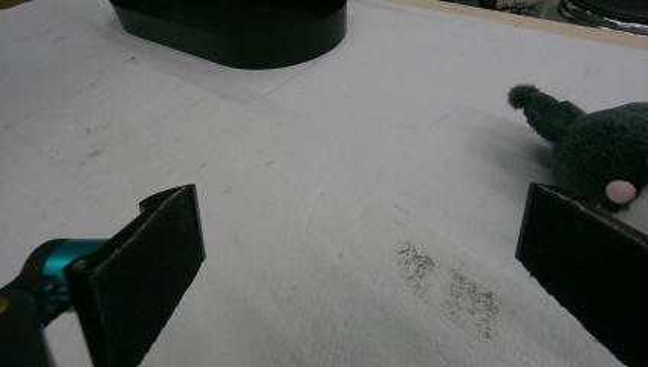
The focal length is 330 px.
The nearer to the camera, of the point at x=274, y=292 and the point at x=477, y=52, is the point at x=274, y=292.
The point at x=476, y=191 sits 18.7 cm from the camera.
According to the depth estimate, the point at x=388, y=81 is 27.0 cm from the camera.
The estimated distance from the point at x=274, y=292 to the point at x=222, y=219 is 5.5 cm.
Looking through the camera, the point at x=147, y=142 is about 23.5 cm away.
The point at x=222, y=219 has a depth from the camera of 18.4 cm.
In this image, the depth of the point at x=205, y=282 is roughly 15.9 cm.
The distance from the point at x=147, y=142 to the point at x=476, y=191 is 21.9 cm.
